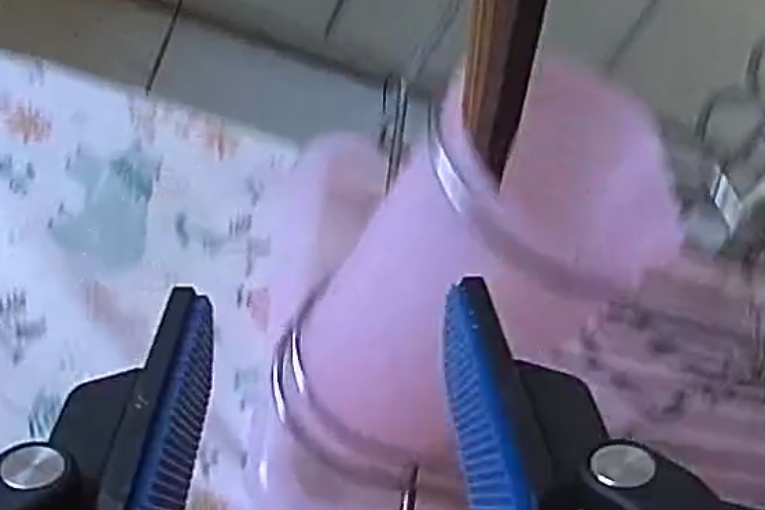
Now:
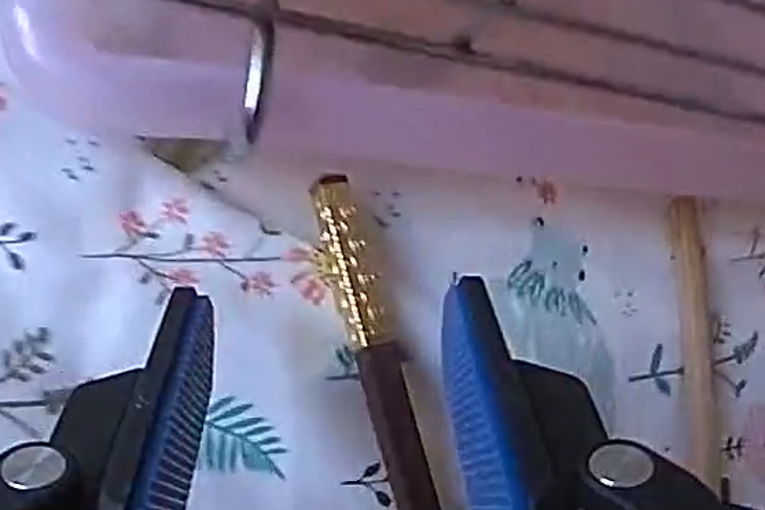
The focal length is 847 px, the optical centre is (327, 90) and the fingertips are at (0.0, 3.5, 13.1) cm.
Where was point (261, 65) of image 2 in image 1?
out of view
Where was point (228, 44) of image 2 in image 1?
[389, 502]
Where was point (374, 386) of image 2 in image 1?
out of view
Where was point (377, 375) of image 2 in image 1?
out of view
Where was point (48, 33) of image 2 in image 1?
[276, 484]
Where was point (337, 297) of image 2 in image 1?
out of view
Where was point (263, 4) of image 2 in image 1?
[409, 481]
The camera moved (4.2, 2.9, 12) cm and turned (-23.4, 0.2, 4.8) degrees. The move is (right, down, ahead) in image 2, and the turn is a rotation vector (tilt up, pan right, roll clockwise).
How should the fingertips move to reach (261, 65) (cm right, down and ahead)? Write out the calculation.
In image 1: out of view, so can't triangulate
Depth by eye: about 15.2 cm
Right of the camera = (x - centre x) * depth / focal length = (261 - 327) * 15.2 / 847 = -1.2 cm
Down from the camera = (y - centre y) * depth / focal length = (65 - 90) * 15.2 / 847 = -0.4 cm
Offset = (right, down, depth) - fingertips = (-1.2, -0.4, 15.2) - (0.0, 3.5, 13.1) = (-1.2, -3.9, 2.1) cm
Between the fingers? no
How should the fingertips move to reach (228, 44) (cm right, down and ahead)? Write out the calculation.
In image 1: (389, 502)
Lens distortion: significant, but it mostly cancels in the depth
Without the rotation = (389, 502) rotated by (23.4, -0.2, -4.8) degrees = (397, 122)
Shift in x = 397 - 228 = 169 px
Pixels from centre = 397 - 327 = 70 px
Depth = (focal length * move right - pixels from centre * move ahead) / shift = (847 * 4.2 - 70 * 12) / 169 = (3557.4 - 840) / 169 = 2717.4 / 169 = 16.1 cm
Right of the camera = (x - centre x) * depth / focal length = (228 - 327) * 16.1 / 847 = -1.9 cm
Down from the camera = (y - centre y) * depth / focal length = (44 - 90) * 16.1 / 847 = -0.9 cm
Offset = (right, down, depth) - fingertips = (-1.9, -0.9, 16.1) - (0.0, 3.5, 13.1) = (-1.9, -4.4, 3.0) cm
Between the fingers? no
